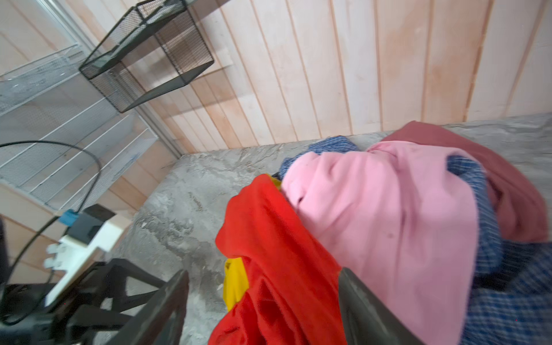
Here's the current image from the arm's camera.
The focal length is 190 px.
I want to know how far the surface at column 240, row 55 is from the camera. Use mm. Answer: 450
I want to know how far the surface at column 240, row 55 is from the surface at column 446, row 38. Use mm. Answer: 378
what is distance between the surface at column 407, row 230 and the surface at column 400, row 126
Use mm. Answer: 302
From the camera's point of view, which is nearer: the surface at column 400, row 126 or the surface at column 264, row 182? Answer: surface at column 264, row 182
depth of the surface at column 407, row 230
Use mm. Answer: 193
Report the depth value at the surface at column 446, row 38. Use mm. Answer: 301
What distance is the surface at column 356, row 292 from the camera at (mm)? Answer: 78
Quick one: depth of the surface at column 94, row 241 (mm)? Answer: 200
